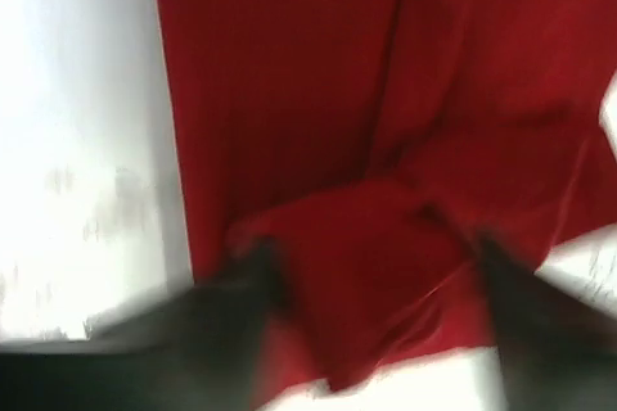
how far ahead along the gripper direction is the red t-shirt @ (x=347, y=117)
The red t-shirt @ (x=347, y=117): 0.04 m.
